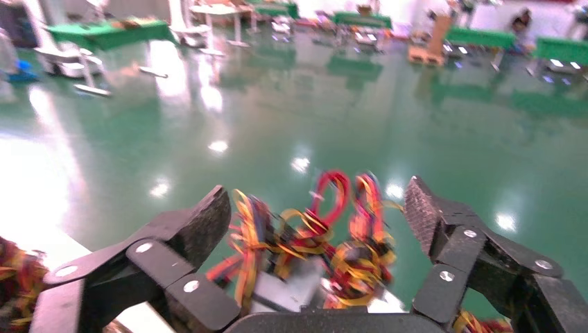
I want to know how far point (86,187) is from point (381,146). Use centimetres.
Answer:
Between point (86,187) and point (381,146), the distance is 231.1 centimetres.
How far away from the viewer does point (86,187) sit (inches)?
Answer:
The range from the camera to point (86,187) is 80.2 inches.
